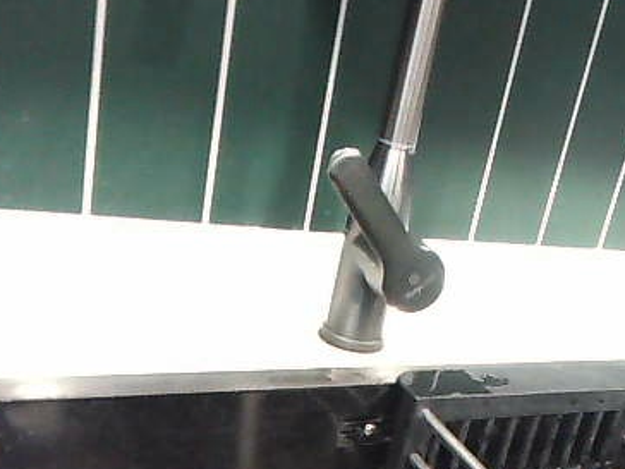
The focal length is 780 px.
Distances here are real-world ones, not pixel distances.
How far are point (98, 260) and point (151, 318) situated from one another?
0.051m

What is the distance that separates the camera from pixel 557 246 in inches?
27.54

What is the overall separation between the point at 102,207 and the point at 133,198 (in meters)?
0.020

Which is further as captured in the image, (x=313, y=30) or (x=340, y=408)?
(x=313, y=30)

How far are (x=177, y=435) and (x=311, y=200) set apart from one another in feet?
0.710

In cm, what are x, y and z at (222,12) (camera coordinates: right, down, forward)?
(-5.5, -13.9, 51.8)

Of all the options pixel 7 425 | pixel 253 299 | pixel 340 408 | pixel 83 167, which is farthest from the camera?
pixel 253 299

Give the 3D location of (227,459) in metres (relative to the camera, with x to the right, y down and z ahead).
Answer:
(-0.049, 0.130, 0.450)

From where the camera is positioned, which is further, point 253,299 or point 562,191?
point 562,191

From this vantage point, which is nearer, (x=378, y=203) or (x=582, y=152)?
(x=378, y=203)

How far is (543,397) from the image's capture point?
0.506m

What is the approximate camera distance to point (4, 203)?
504mm

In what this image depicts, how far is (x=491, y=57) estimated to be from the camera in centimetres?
60.9

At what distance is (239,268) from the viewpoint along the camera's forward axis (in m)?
0.570

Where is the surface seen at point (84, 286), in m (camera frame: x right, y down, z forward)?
(-0.146, 0.034, 0.526)

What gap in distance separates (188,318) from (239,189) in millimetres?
98

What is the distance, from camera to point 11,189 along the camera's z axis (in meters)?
0.503

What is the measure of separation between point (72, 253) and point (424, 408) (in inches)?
9.60

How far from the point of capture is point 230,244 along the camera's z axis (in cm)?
56.3

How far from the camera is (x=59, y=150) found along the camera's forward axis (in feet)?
1.663

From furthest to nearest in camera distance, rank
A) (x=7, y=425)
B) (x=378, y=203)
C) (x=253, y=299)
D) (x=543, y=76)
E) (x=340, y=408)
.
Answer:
1. (x=543, y=76)
2. (x=253, y=299)
3. (x=340, y=408)
4. (x=378, y=203)
5. (x=7, y=425)

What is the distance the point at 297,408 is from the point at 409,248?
115mm

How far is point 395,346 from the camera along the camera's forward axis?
1.817 feet
